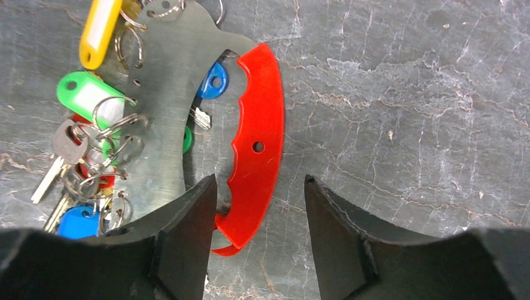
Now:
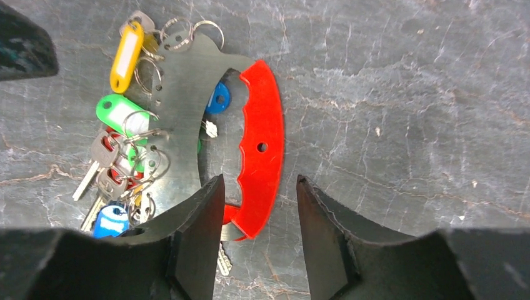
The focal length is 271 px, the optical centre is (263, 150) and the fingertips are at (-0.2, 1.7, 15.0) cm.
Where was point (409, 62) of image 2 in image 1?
[430, 59]
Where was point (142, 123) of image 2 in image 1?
[116, 108]
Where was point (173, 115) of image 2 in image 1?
[155, 100]
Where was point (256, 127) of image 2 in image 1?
[253, 124]
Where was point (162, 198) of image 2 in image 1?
[138, 199]
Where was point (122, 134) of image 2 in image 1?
[93, 123]
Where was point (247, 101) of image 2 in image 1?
[244, 92]
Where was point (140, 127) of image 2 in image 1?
[114, 113]
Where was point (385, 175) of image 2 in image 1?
[393, 183]
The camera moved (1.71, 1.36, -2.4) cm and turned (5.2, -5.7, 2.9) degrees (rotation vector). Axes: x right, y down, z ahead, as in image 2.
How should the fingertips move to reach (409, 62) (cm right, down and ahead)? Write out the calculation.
Same point in image 1: (430, 59)
Lens distortion: small
With the camera's turn undone = (430, 59) rotated by (-5.2, 5.7, -2.9) degrees = (460, 71)
Parallax in x = 460 - 409 = 51 px
Pixels from centre = 460 - 263 = 197 px
Depth = (focal length * move right - pixels from centre * move ahead) / parallax = (271 * 1.71 - 197 * (-2.4)) / 51 = (463.41 - (-472.8)) / 51 = 936.21 / 51 = 18.4 cm
Right of the camera ≈ 10.0 cm
Down from the camera ≈ -6.1 cm
From the fingertips = (right, down, depth) - fingertips = (10.0, -6.1, 18.4) - (-0.2, 1.7, 15.0) = (10.2, -7.8, 3.4) cm
If I closed now, would that point be between the fingertips? no
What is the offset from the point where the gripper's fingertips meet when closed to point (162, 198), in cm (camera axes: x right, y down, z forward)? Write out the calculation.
Same point in image 1: (138, 199)
Lens distortion: small
With the camera's turn undone = (138, 199) rotated by (-5.2, 5.7, -2.9) degrees = (170, 228)
Parallax in y = 228 - 198 = 30 px
Pixels from centre = 228 - 150 = 78 px
Depth = (focal length * move down - pixels from centre * move ahead) / parallax = (271 * 1.36 - 78 * (-2.4)) / 30 = (368.56 - (-187.2)) / 30 = 555.76 / 30 = 18.5 cm
Right of the camera = (x - centre x) * depth / focal length = (162 - 263) * 18.5 / 271 = -6.9 cm
Down from the camera = (y - centre y) * depth / focal length = (198 - 150) * 18.5 / 271 = 3.3 cm
From the fingertips = (right, down, depth) - fingertips = (-6.9, 3.3, 18.5) - (-0.2, 1.7, 15.0) = (-6.7, 1.6, 3.5) cm
If I closed now, would that point be between the fingertips? no
